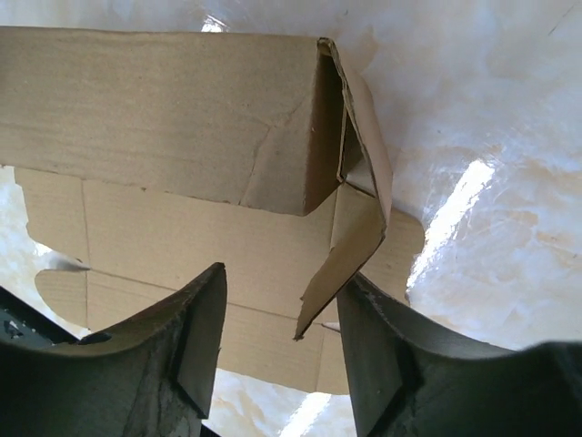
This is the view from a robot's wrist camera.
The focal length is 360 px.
Taking depth into account, what's the distance between point (252, 416) and point (463, 216)?
Answer:
Best guess: 19.9 cm.
Is point (252, 416) located more distant from the camera compared to point (466, 74)? Reply YES or NO.
Answer:
YES
What's the range from the camera to point (467, 268)?
Answer:
Depth: 18.4 cm.
Which is farther out, point (35, 148) or point (156, 47)?
Answer:
Point (35, 148) is further away.
